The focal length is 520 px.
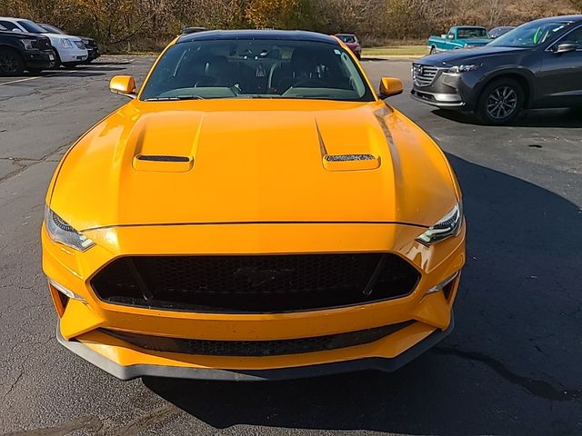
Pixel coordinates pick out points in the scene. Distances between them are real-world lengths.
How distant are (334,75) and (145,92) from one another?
1.32 meters

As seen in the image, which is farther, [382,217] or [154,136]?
[154,136]

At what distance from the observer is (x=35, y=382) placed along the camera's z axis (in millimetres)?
2475

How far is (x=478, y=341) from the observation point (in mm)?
2826

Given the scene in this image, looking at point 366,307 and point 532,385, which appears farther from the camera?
point 532,385

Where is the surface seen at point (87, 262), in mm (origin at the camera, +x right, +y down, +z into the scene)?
(-783, 174, 1994)

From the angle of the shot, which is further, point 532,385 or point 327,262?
point 532,385

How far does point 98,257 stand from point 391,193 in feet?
3.92

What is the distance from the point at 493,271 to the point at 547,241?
0.80 meters

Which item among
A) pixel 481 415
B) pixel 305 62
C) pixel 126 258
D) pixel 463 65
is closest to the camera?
pixel 126 258

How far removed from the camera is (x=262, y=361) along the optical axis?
6.73 ft

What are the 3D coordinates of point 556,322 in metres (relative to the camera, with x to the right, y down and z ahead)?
(1.54, 0.60, 3.00)

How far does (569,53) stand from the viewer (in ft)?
27.6

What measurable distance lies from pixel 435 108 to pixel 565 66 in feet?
8.32

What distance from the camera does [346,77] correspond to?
3.71m

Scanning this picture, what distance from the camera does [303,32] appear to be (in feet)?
14.5

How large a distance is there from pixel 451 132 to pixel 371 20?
36.0 m

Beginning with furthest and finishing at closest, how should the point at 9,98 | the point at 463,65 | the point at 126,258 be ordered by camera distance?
the point at 9,98
the point at 463,65
the point at 126,258

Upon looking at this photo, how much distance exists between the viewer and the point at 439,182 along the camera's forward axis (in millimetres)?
2375

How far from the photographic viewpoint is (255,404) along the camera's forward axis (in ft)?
7.70

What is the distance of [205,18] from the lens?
32.9 m

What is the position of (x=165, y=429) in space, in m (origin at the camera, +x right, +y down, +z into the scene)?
(-0.53, 0.90, 2.21)

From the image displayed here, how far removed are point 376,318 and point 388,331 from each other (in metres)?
0.14
